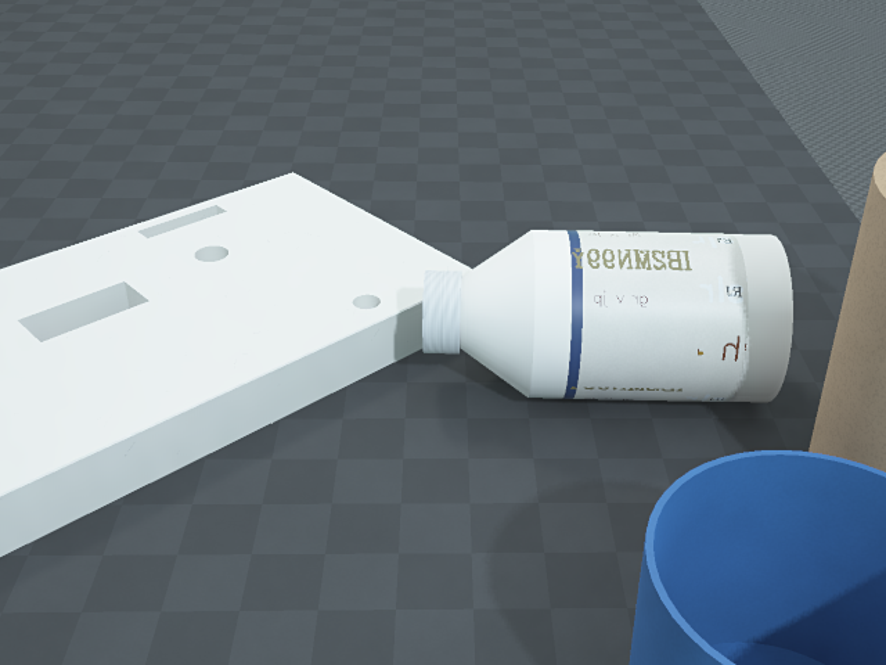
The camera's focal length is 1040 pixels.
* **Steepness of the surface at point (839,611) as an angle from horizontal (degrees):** 89
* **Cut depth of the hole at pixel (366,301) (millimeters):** 5
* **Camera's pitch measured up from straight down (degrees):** 57
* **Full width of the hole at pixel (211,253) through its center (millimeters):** 14
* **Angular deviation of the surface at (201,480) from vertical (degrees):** 90
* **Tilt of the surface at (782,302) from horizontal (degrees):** 48
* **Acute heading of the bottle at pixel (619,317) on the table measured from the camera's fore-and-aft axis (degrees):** 88
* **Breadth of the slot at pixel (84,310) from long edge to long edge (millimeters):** 20
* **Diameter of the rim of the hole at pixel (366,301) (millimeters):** 11
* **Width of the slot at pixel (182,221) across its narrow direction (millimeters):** 9
